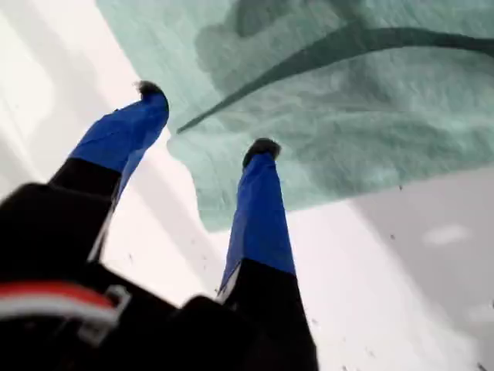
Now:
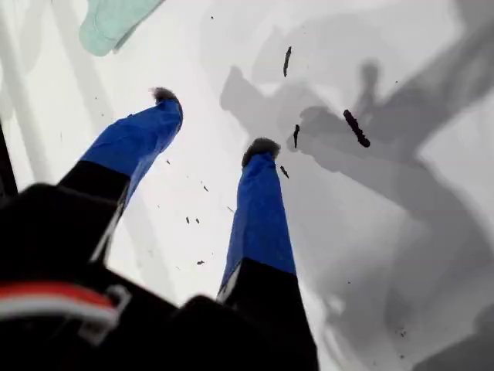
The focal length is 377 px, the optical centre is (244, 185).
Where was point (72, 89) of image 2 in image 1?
[188, 226]
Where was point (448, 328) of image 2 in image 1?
out of view
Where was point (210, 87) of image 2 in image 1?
[384, 262]
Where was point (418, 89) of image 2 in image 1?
out of view
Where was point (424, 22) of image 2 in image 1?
out of view
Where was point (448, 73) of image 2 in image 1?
out of view
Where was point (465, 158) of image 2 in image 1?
out of view
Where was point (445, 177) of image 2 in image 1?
out of view
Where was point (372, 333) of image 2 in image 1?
out of view
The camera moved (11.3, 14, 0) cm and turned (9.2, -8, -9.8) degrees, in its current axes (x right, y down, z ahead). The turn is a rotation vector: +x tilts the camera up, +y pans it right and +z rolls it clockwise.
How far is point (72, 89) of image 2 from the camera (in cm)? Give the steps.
In image 1: (188, 226)
Lens distortion: small
Without the rotation = (188, 226) rotated by (-9.2, 8, 9.8) degrees = (229, 282)
Shift in y = 282 − 89 = 193 px
Pixels from centre = 282 − 185 = 97 px
Depth = (focal length × move down − pixels from centre × move ahead) / shift = (377 × 14 − 97 × 0) / 193 = (5278 − 0) / 193 = 5278 / 193 = 27.3 cm
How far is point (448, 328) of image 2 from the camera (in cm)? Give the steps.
In image 1: out of view, so can't triangulate
Estimated depth ≈ 14.9 cm
